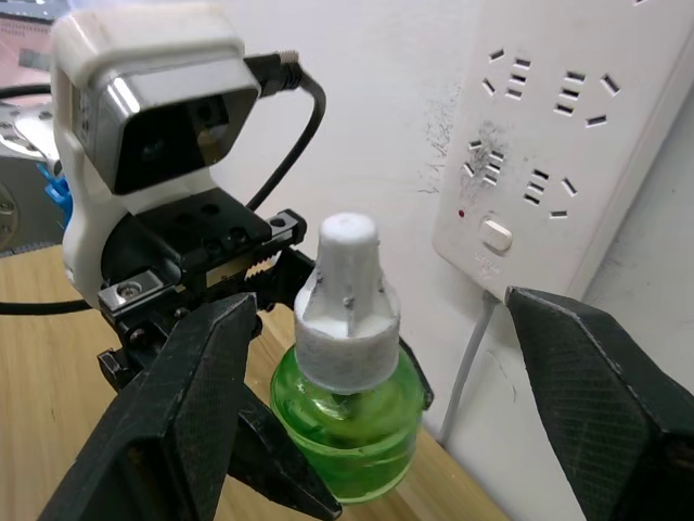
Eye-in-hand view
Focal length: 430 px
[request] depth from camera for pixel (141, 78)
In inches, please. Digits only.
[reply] 3.9
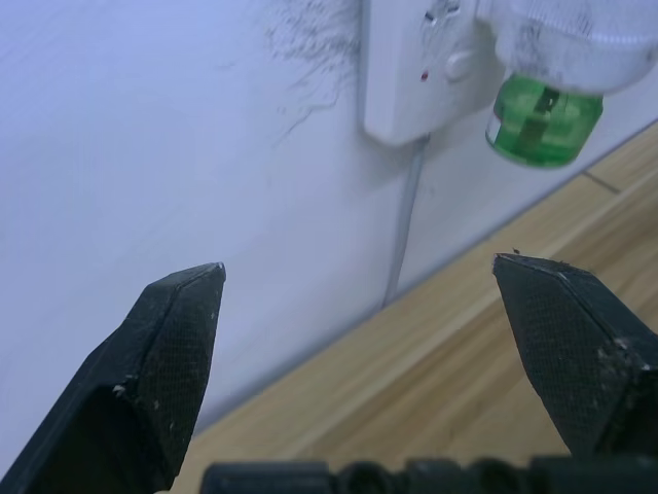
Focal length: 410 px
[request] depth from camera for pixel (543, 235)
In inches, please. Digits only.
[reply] 16.6
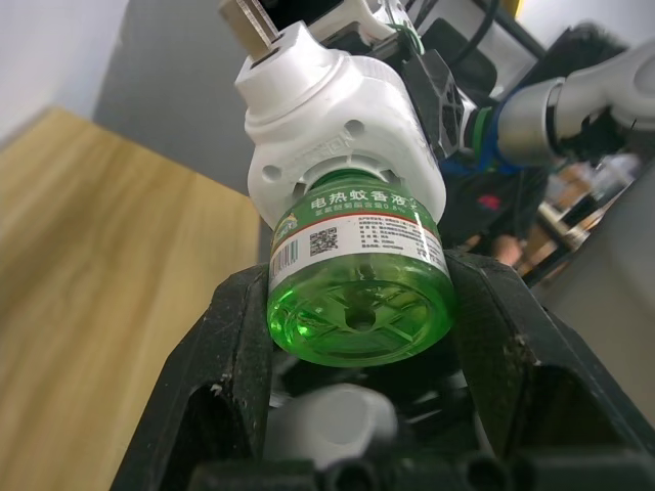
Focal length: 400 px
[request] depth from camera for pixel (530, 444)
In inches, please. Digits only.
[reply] 2.6
